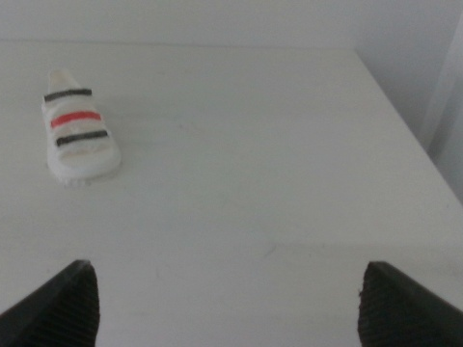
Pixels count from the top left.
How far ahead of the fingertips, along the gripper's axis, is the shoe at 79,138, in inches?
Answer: 9.5 inches.
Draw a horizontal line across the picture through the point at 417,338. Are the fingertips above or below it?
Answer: The fingertips appear above the point at 417,338 in the picture.
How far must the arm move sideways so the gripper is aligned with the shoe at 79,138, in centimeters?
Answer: Roughly 11.2 centimeters to the left.
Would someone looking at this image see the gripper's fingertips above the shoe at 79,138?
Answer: No.
